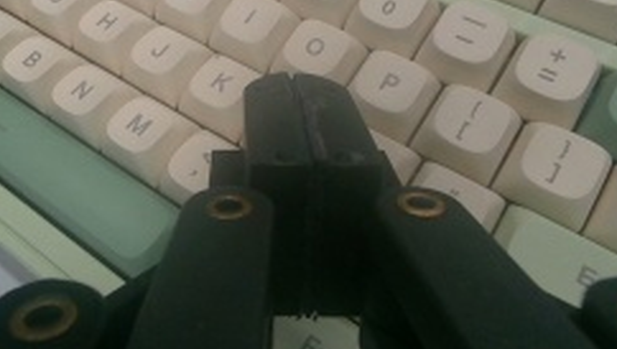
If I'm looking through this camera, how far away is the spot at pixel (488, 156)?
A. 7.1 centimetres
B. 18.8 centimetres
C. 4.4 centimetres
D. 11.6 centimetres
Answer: D. 11.6 centimetres
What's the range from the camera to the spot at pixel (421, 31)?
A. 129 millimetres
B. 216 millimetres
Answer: A. 129 millimetres
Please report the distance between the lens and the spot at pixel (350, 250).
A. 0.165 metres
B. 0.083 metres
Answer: B. 0.083 metres
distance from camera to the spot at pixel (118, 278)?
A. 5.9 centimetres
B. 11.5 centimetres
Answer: B. 11.5 centimetres
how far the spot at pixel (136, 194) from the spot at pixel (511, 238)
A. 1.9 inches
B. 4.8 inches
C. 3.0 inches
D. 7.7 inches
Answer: C. 3.0 inches
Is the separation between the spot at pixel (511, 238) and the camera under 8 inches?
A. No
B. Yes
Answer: B. Yes
